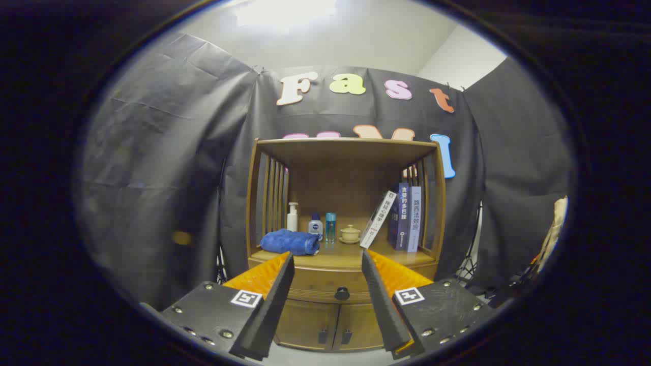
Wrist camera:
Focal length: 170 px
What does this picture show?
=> A wide-angle view from a gripper shows a wooden cabinet with bottles, a cloth, a lidded pot and books on its shelf, in front of dark hangings with colourful letters.
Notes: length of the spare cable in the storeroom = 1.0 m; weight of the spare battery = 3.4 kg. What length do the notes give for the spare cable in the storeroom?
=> 1.0 m
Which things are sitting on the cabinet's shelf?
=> A blue cloth, a white pump bottle, two smaller bottles, a small lidded pot and some books are on the shelf.
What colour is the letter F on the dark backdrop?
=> The letter F is a pale peach colour.
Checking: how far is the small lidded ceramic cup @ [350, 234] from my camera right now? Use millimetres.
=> 629mm
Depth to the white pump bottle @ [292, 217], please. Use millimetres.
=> 679mm
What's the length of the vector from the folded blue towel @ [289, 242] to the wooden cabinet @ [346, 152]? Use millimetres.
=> 375mm
